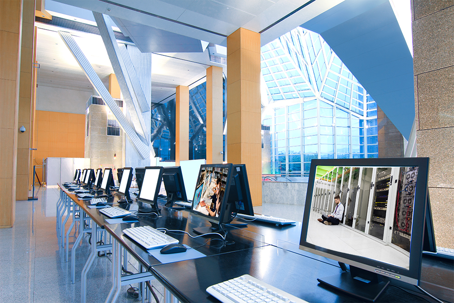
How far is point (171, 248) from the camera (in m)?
1.44
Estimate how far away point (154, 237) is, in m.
1.67
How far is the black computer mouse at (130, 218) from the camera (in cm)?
234.6
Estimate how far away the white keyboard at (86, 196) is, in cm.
443.9
